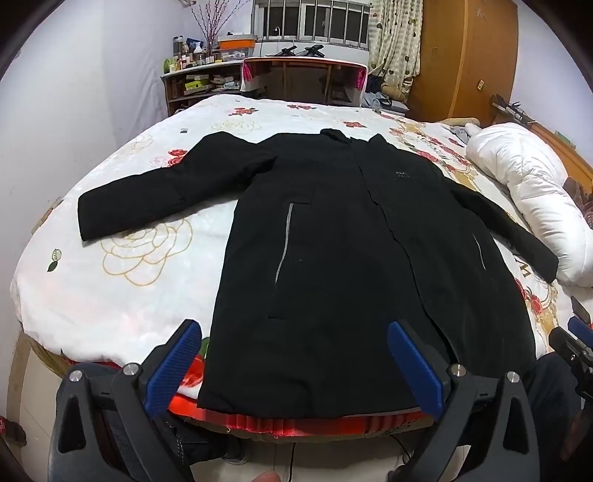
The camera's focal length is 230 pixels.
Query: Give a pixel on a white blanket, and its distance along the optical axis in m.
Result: (129, 289), 0.257 m
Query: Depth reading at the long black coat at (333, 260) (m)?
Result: 0.256 m
